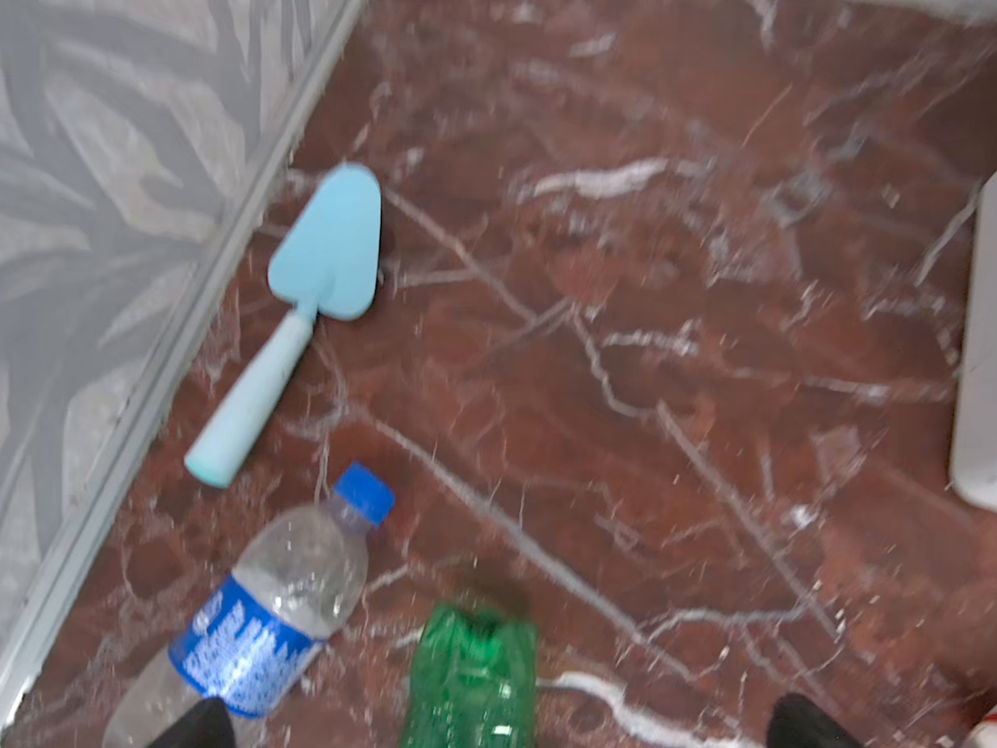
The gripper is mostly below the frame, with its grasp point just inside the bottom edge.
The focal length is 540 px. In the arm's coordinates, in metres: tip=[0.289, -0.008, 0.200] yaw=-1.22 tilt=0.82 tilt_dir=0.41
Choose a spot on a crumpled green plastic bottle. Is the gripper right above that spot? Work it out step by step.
Crumpled green plastic bottle: at (466, 745)
Where the gripper would land: (518, 677)
Offset right in the picture ≈ -0.023 m
Offset up in the picture ≈ -0.024 m
Picture right, in the arm's axes = (cos(yaw), sin(yaw)) = (cos(-1.22), sin(-1.22)) = (0.344, -0.939)
Picture up, in the arm's axes = (-sin(yaw), cos(yaw)) = (0.939, 0.344)
Move = offset right × picture right + offset up × picture up = -0.023 × (0.344, -0.939) + (-0.024) × (0.939, 0.344) = (-0.030, 0.013) m
New position = tip + move = (0.289, -0.008) + (-0.030, 0.013) = (0.259, 0.005) m
Distance to move = √((-0.030)² + 0.013²) = 0.033 m
Lined up (within 0.02 m)? 0.033 ≥ 0.02, so no
